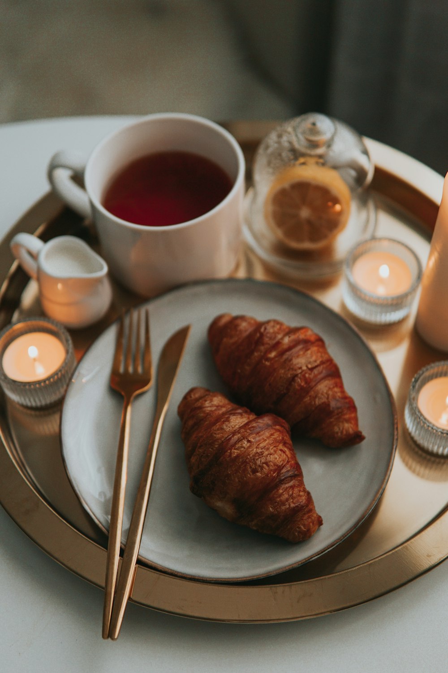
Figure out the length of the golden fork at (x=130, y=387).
0.199 meters.
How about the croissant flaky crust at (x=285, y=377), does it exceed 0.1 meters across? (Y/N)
N.
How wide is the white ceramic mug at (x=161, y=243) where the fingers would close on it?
0.113 meters.
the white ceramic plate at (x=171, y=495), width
0.193 meters.
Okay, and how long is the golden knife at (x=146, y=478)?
0.182 meters.
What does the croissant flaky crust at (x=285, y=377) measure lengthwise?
0.110 meters.
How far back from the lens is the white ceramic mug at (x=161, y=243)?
0.618 meters.
